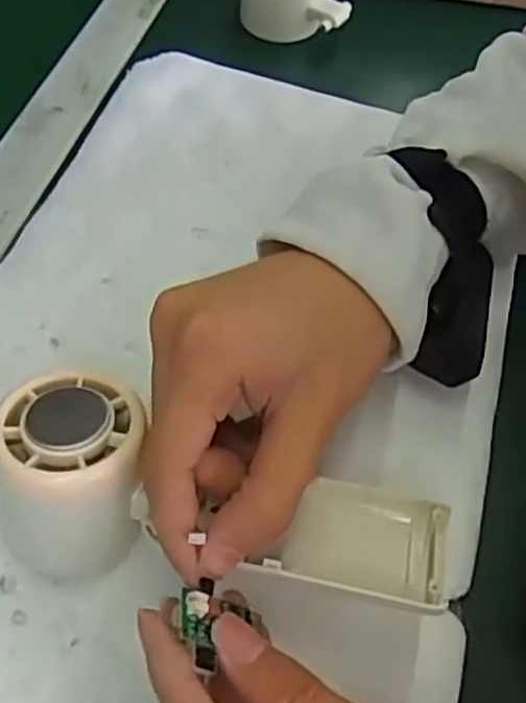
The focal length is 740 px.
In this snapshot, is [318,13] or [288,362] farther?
[318,13]

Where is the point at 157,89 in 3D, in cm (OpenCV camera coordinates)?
(-6.6, -16.3, 44.3)

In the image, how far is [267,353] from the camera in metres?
0.25

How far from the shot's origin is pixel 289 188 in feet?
1.34

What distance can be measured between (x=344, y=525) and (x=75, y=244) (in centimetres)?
19.9

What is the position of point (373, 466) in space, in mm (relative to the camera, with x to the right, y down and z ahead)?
(47, 48, 332)

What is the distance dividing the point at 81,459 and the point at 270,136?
0.24 m

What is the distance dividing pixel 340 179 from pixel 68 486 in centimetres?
15.2

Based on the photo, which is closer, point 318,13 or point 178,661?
point 178,661

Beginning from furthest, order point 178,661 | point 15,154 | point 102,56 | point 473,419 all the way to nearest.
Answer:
point 102,56
point 15,154
point 473,419
point 178,661

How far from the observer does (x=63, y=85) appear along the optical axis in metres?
0.45

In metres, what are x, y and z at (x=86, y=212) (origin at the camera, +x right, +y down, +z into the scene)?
(-0.095, -0.075, 0.392)

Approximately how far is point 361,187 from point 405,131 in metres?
0.06

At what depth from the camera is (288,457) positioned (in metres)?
0.25

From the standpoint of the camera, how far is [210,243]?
38.9cm

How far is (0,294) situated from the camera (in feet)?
1.19

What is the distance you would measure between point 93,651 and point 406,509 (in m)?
0.13

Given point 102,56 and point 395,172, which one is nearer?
point 395,172

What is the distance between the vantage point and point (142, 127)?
1.392 feet

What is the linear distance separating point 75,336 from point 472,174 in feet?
0.64

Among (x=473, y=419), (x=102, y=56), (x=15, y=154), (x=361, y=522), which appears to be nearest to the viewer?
(x=361, y=522)

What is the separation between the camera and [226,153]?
16.46 inches

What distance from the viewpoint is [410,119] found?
328 mm
